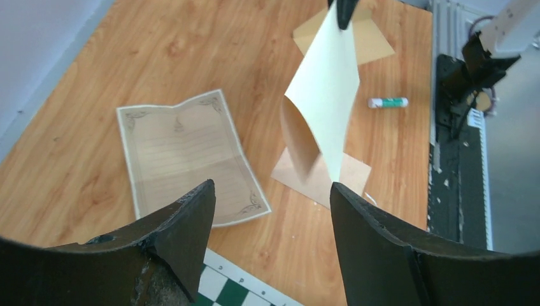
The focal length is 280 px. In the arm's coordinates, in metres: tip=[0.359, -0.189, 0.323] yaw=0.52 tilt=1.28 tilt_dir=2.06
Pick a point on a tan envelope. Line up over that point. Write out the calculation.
Tan envelope: pixel (347, 175)
Where the gripper would land: (248, 240)
Gap right in the picture ≈ 0.175 m
Gap up in the picture ≈ 0.119 m
Picture right, in the arm's axes = (cos(yaw), sin(yaw)) = (cos(0.52), sin(0.52)) = (0.868, 0.497)
Picture up, in the arm's axes = (-sin(yaw), cos(yaw)) = (-0.497, 0.868)
Move = gap right × picture right + gap up × picture up = 0.175 × (0.868, 0.497) + 0.119 × (-0.497, 0.868) = (0.093, 0.190) m
Target = tip + move = (0.359, -0.189) + (0.093, 0.190) = (0.452, 0.001) m
Distance to move = √(0.093² + 0.190²) = 0.212 m
Lined up already (within 0.02 m)? 0.212 ≥ 0.02, so no
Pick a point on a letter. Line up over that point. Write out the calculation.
Letter: pixel (185, 153)
Where the gripper would land: (248, 240)
Gap right in the picture ≈ -0.114 m
Gap up in the picture ≈ 0.138 m
Picture right, in the arm's axes = (cos(yaw), sin(yaw)) = (cos(0.52), sin(0.52)) = (0.868, 0.497)
Picture up, in the arm's axes = (-sin(yaw), cos(yaw)) = (-0.497, 0.868)
Move = gap right × picture right + gap up × picture up = -0.114 × (0.868, 0.497) + 0.138 × (-0.497, 0.868) = (-0.168, 0.063) m
Target = tip + move = (0.359, -0.189) + (-0.168, 0.063) = (0.191, -0.126) m
Distance to move = √((-0.168)² + 0.063²) = 0.179 m
Lined up already (within 0.02 m)? 0.179 ≥ 0.02, so no
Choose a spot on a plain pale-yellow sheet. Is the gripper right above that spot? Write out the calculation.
Plain pale-yellow sheet: pixel (327, 95)
Where the gripper would land: (248, 240)
Gap right in the picture ≈ 0.043 m
Gap up in the picture ≈ 0.080 m
Picture right, in the arm's axes = (cos(yaw), sin(yaw)) = (cos(0.52), sin(0.52)) = (0.868, 0.497)
Picture up, in the arm's axes = (-sin(yaw), cos(yaw)) = (-0.497, 0.868)
Move = gap right × picture right + gap up × picture up = 0.043 × (0.868, 0.497) + 0.080 × (-0.497, 0.868) = (-0.002, 0.091) m
Target = tip + move = (0.359, -0.189) + (-0.002, 0.091) = (0.357, -0.098) m
Distance to move = √((-0.002)² + 0.091²) = 0.091 m
Lined up (within 0.02 m)? 0.091 ≥ 0.02, so no
